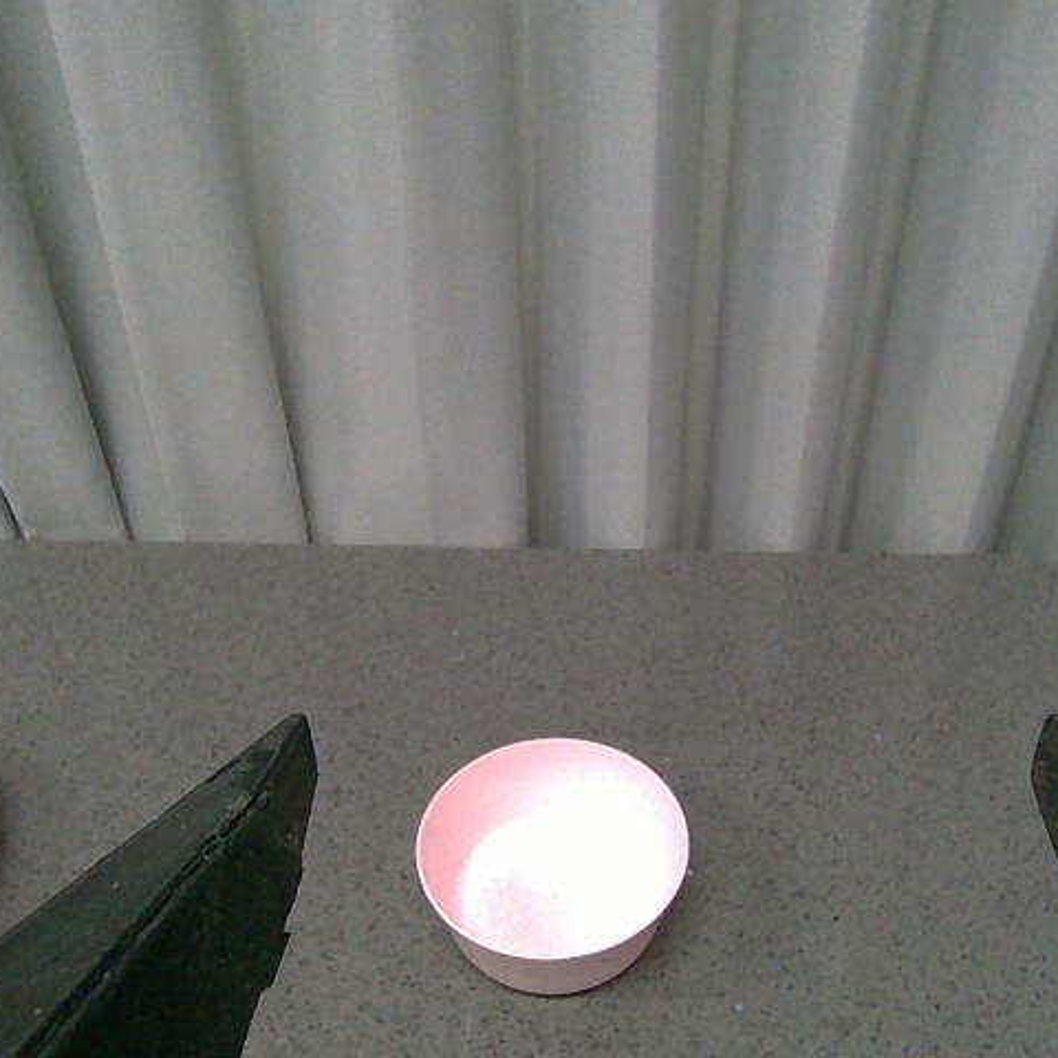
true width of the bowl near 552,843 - 11.7cm
